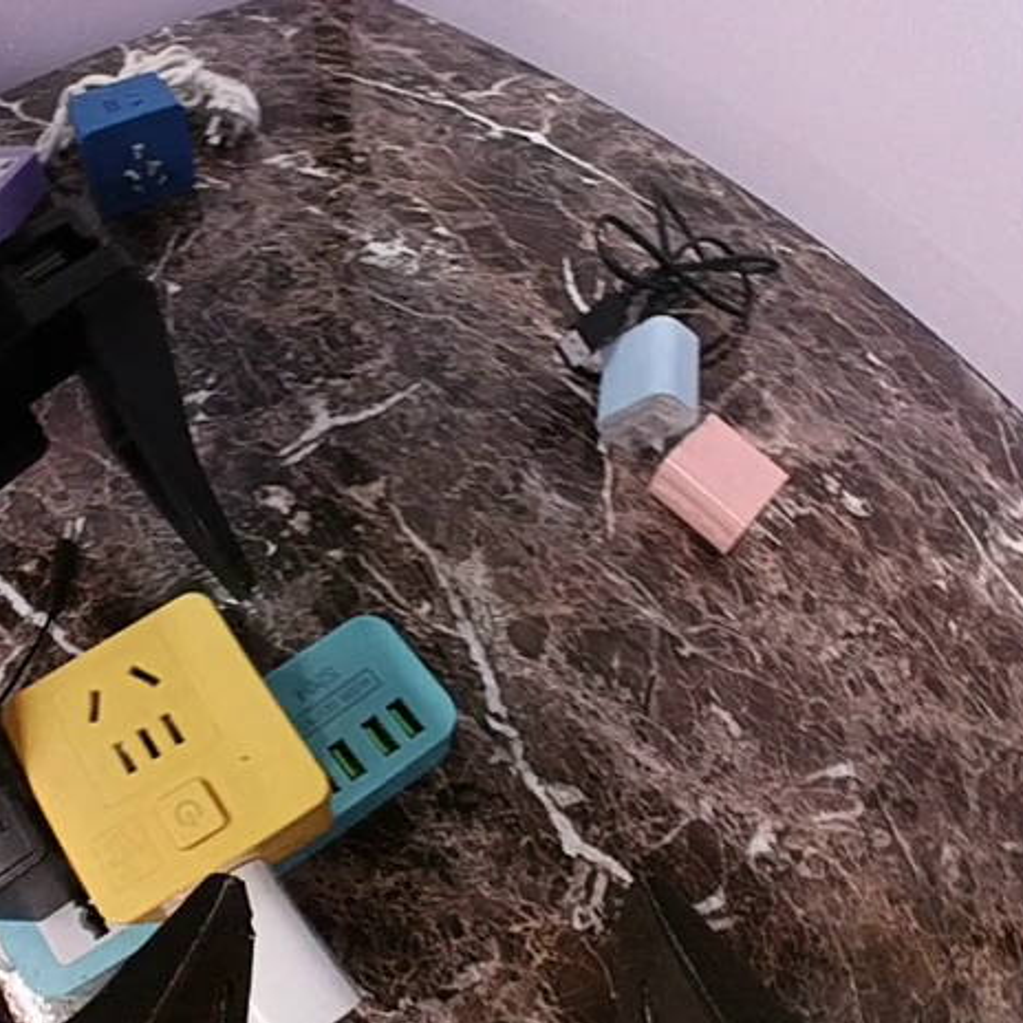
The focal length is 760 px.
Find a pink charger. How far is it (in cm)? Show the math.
Location: (713, 479)
Edges: (677, 447), (756, 515)
Span in pixels = sqrt((756 - 677)^2 + (515 - 447)^2) = 104 px
Actual span: about 4.1 cm
Depth = focal length * actual span / span in pixels = 760 * 4.1 / 104 = 30.0 cm
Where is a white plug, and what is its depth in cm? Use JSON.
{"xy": [303, 991], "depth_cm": 14.4}
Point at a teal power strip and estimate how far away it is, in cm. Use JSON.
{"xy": [371, 711], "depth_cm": 22.4}
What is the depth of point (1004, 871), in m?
0.227
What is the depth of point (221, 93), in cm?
40.8
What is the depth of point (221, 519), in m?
0.171
